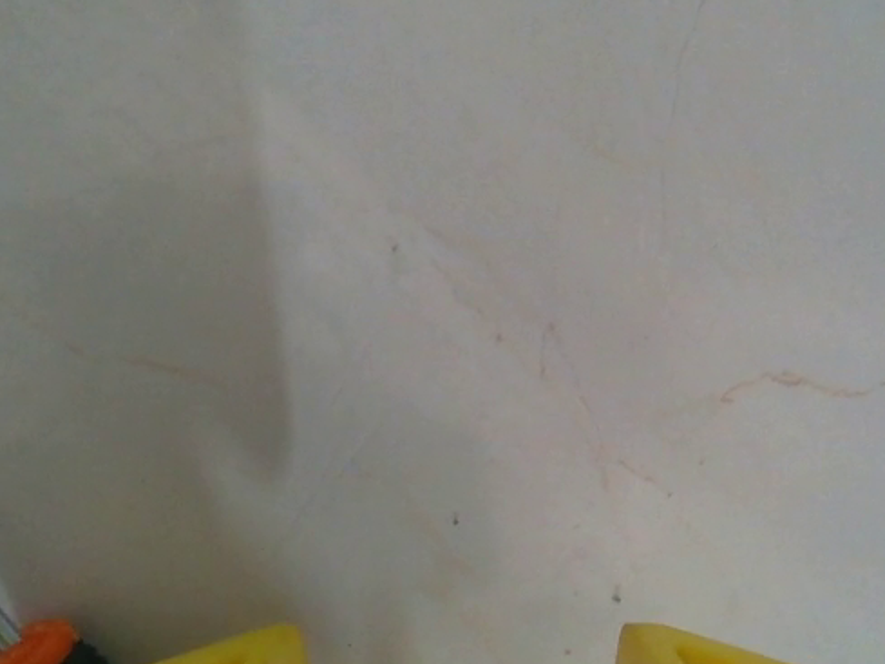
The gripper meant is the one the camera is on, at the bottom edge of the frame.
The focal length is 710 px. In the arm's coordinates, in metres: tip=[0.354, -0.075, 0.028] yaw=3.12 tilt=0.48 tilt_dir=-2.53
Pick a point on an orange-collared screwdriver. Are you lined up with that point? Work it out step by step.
Orange-collared screwdriver: pixel (29, 661)
Going straight down, the gripper lands at: (425, 620)
Offset right in the image: about -0.050 m
Offset up in the image: about 0.008 m (measured parallel to the ground, though from here the point appears below the landing spot)
Image right, in the arm's axes = (cos(yaw), sin(yaw)) = (cos(3.12), sin(3.12)) = (-1.000, 0.022)
Image up, in the arm's axes = (-sin(yaw), cos(yaw)) = (-0.022, -1.000)
Move = offset right * image right + offset up * image up = -0.050 * (-1.000, 0.022) + 0.008 * (-0.022, -1.000) = (0.050, -0.009) m
Goal = tip + move = (0.354, -0.075) + (0.050, -0.009) = (0.404, -0.084) m
Distance to move = sqrt(0.050^2 + (-0.009)^2) = 0.051 m
Lined up (within 0.02 m)? 0.051 >= 0.02, so no
